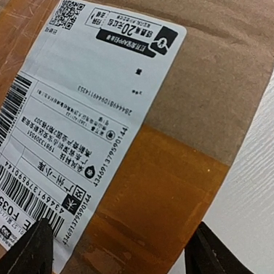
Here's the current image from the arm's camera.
(1) How far ahead along the tool axis is the label at [85, 121] from the TCP (cm)? Number only.
Solution: 2.4
(2) How far vertically does the label at [85, 121] sit from the gripper's forward line, in the gripper's own frame (cm)?
Solution: up 4.2
(3) Checking alignment with the label at [85, 121]: does the arm go left or right?
Solution: left
